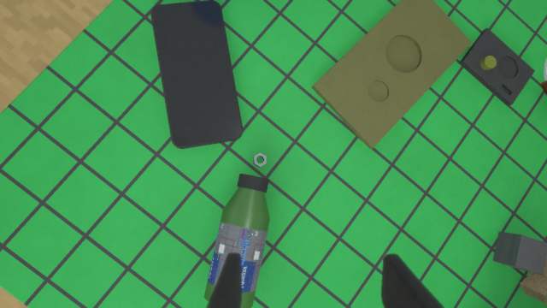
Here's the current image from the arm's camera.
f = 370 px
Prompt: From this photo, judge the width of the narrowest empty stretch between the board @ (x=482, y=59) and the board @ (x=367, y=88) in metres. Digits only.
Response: 0.004

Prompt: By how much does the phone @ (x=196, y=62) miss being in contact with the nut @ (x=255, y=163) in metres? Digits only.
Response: 0.024

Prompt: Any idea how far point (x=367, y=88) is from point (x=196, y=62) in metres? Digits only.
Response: 0.190

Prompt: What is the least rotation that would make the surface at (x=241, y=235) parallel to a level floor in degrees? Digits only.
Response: 8

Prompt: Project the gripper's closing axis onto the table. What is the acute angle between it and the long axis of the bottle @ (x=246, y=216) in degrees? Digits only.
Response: 79

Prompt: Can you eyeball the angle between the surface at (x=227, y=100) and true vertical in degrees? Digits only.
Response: 90

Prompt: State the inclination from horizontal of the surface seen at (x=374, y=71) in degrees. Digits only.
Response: 0

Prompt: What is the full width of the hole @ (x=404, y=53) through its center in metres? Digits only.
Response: 0.045

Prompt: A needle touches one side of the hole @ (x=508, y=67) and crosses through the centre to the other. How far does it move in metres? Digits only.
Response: 0.028

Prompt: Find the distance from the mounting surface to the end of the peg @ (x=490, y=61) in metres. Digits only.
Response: 0.008

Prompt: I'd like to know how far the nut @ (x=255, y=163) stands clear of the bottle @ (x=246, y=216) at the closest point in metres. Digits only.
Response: 0.013

